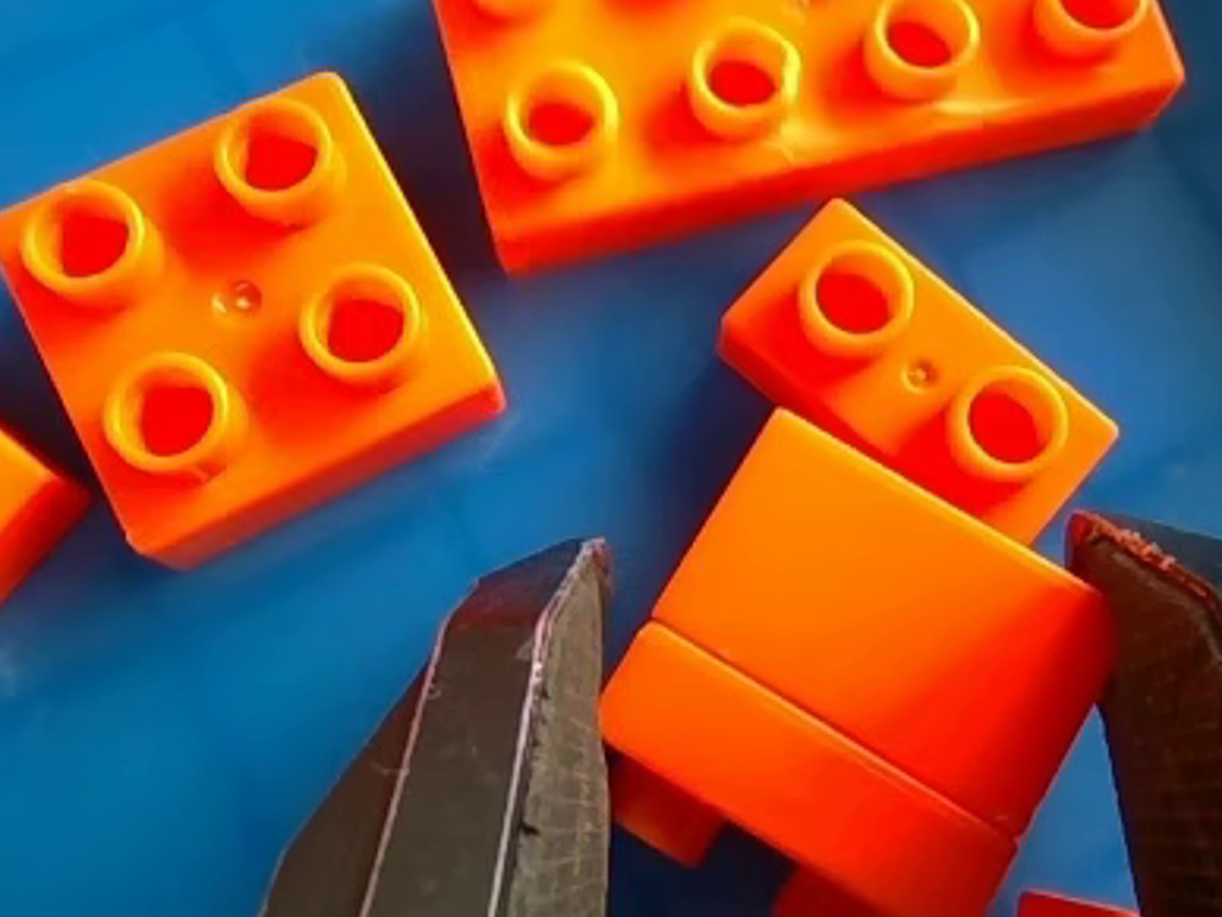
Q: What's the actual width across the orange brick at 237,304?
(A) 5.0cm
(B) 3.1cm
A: B
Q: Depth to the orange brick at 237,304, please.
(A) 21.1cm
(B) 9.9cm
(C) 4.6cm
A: B
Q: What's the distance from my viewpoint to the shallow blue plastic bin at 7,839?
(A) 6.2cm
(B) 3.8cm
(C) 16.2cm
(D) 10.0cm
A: D
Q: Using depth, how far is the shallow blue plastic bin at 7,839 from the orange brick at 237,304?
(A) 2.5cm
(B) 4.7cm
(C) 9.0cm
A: B
